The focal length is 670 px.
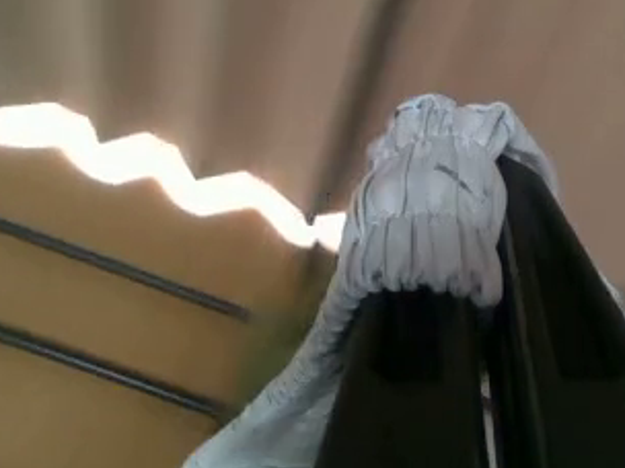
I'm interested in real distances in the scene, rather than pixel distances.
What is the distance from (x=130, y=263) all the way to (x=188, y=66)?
31.1cm

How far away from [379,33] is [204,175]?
1.214ft

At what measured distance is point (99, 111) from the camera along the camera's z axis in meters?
1.106

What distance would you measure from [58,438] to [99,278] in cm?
22.0

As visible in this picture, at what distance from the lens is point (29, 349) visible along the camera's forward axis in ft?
2.979

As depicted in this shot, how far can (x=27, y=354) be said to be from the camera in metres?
0.905

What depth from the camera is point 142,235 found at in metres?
1.034

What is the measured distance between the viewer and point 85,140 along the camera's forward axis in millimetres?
1111

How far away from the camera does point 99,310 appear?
0.954 m

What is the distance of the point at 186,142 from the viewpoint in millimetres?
1140

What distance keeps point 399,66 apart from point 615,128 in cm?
34.3

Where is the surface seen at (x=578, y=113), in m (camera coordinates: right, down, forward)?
(0.409, -0.184, 0.977)

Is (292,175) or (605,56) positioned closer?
(605,56)

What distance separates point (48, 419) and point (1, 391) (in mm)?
67

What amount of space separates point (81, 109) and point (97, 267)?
11.09 inches

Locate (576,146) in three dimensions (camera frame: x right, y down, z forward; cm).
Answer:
(41.9, -13.8, 101.1)

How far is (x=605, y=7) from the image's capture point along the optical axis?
2.752 feet

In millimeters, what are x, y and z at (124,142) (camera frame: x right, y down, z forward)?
(-291, -147, 1124)

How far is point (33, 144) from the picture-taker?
1093 millimetres
